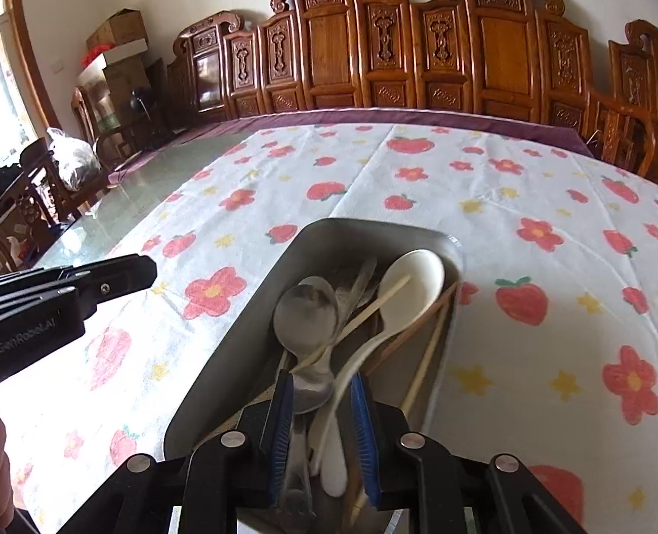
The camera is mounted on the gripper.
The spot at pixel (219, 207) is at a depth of 16.4 inches.
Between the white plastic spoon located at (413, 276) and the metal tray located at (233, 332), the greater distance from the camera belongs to the white plastic spoon.
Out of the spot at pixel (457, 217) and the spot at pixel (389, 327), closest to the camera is the spot at pixel (389, 327).
